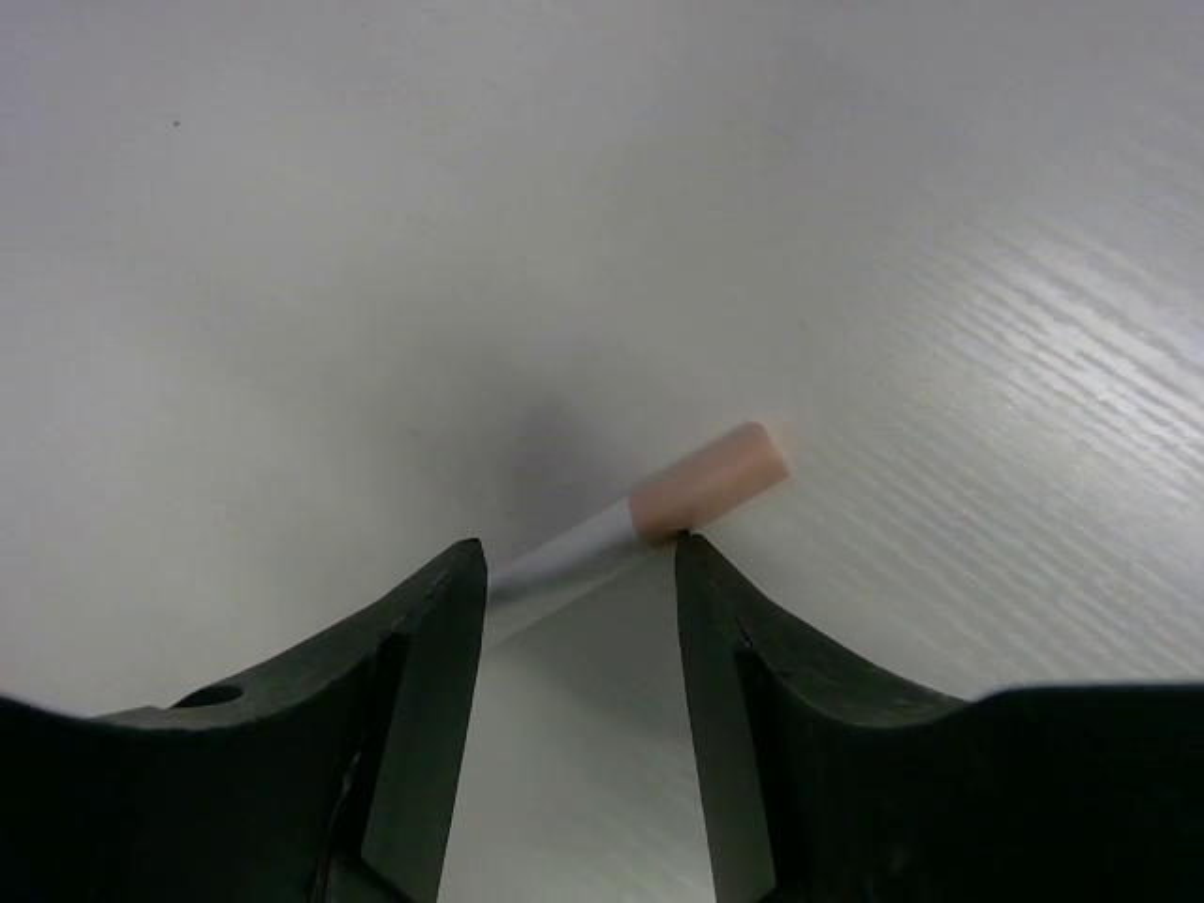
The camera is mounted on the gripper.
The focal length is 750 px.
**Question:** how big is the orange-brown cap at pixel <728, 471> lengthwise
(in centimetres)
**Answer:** around 3.2 cm

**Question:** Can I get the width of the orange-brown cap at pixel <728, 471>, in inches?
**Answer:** around 0.5 in

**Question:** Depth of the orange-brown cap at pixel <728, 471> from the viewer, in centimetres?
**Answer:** around 14.2 cm

